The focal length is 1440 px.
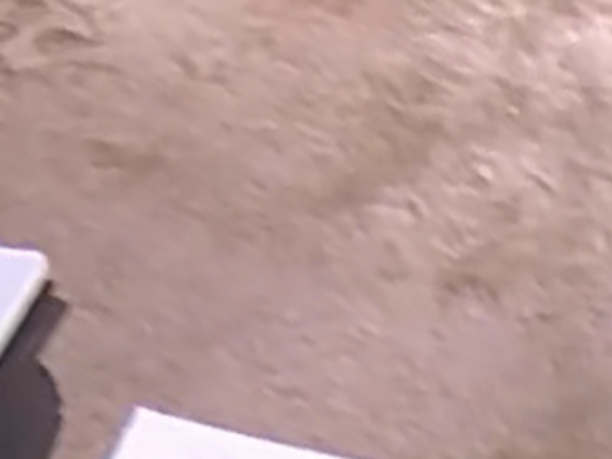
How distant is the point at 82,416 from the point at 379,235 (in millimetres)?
312

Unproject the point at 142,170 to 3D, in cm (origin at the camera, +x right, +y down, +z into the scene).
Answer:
(-13.2, -4.8, 115.8)

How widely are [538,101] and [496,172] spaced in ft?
0.354

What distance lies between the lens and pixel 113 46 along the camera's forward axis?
4.272 ft

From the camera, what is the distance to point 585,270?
1.088m

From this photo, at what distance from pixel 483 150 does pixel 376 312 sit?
9.96 inches

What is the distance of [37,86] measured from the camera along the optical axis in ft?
4.102

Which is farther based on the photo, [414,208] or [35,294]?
[414,208]

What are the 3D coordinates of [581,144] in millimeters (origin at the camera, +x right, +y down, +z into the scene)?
(232, -71, 1245)

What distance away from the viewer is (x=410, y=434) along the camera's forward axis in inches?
36.88

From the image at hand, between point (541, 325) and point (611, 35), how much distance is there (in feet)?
1.503

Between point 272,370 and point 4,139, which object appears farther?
point 4,139

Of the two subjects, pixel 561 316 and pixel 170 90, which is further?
pixel 170 90

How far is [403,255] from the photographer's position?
43.40 inches

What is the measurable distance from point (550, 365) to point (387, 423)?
0.132 metres

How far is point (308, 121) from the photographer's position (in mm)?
1229

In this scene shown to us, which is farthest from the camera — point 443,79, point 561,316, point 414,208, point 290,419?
point 443,79

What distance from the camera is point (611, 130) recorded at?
1.265 meters

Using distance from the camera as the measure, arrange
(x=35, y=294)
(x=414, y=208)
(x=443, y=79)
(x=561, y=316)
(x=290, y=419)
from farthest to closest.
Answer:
(x=443, y=79) > (x=414, y=208) > (x=561, y=316) > (x=290, y=419) > (x=35, y=294)

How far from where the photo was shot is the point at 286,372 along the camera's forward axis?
3.163 ft

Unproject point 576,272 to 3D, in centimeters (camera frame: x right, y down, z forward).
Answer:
(19.9, 3.2, 108.7)

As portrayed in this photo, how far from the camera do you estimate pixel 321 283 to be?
1.062 meters

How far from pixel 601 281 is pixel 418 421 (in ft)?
0.704
